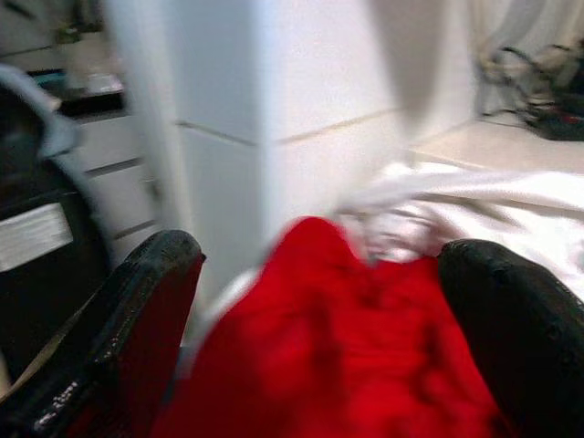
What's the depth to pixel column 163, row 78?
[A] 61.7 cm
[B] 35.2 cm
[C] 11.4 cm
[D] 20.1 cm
[B]
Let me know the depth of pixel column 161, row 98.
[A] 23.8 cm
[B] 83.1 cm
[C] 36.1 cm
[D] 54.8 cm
[C]
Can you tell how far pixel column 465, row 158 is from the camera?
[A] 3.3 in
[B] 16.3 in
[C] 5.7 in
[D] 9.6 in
[B]
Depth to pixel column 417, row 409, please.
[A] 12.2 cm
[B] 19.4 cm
[B]
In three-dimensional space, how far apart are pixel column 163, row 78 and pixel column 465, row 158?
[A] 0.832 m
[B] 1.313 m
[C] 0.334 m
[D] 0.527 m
[C]
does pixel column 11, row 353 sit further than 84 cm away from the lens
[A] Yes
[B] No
[B]
